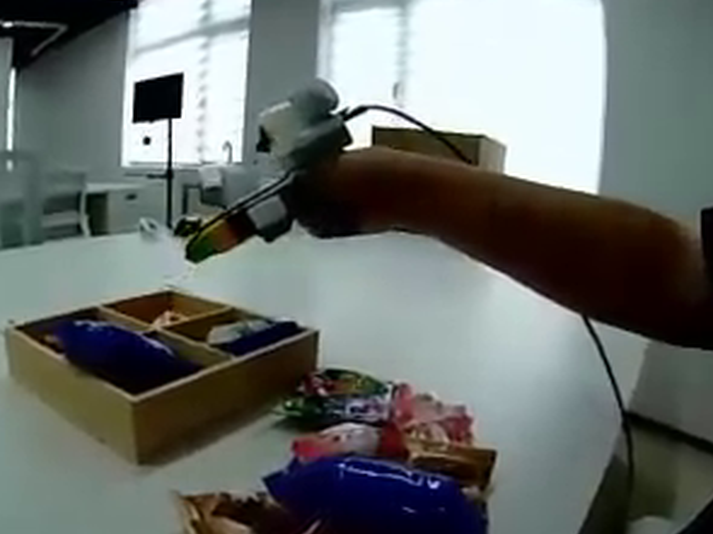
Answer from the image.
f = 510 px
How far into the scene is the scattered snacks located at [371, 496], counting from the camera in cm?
Roughly 23.0 centimeters

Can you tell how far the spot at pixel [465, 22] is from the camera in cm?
Roughly 251.4 centimeters

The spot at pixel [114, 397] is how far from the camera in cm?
Roughly 28.2 centimeters

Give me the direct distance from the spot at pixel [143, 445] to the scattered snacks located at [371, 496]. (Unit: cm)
Roughly 15.1 centimeters

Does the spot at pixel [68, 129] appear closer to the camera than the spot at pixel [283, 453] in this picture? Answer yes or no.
No

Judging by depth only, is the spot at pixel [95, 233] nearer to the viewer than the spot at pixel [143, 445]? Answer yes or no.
No

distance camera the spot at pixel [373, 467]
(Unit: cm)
Roughly 24.5 centimeters

